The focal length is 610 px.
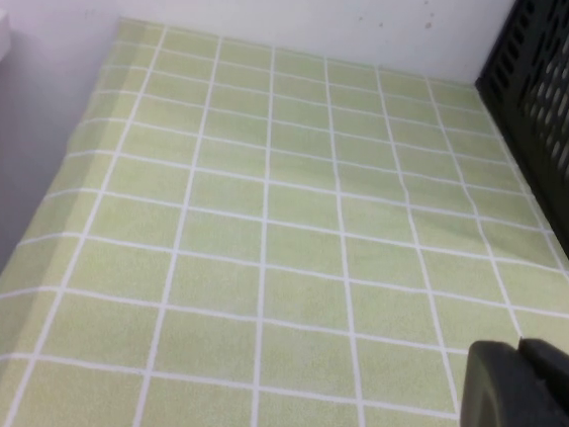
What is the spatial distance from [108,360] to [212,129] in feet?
0.70

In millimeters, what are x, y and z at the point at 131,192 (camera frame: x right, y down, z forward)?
(-90, -12, 363)

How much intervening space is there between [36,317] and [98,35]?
1.135 ft

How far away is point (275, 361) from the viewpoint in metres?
0.29

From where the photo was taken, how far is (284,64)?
21.54 inches

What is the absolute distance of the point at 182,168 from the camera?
0.39 m

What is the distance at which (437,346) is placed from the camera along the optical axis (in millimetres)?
316

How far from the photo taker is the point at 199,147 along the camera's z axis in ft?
1.36

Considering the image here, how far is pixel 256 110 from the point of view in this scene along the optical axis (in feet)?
1.55

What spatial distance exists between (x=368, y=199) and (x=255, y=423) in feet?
0.63

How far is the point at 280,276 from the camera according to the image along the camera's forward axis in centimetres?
33.2

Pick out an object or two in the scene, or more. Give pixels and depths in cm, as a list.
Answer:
- holder (551, 111): 46.1 cm

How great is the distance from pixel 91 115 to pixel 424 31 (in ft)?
1.02

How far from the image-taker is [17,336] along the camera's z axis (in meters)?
0.27

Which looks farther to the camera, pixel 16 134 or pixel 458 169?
pixel 16 134

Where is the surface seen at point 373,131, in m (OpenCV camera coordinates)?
(0.070, -0.065, 0.485)

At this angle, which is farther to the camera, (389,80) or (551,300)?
(389,80)

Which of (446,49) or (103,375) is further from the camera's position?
(446,49)
